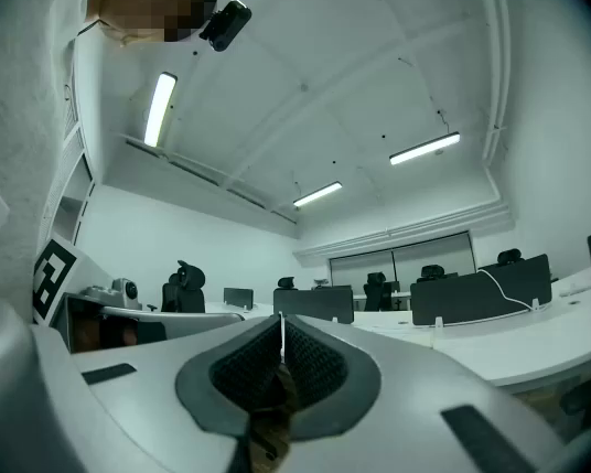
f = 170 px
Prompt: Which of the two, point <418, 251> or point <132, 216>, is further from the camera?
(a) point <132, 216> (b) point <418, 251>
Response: b

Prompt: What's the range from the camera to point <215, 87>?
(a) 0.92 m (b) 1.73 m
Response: b

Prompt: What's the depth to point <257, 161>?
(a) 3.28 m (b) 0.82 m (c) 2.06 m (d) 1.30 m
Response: a

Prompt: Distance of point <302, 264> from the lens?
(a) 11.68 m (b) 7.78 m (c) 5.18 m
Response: c

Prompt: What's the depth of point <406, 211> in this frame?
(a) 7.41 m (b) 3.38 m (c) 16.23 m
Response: b

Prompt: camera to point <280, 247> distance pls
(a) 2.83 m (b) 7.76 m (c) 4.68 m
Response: c

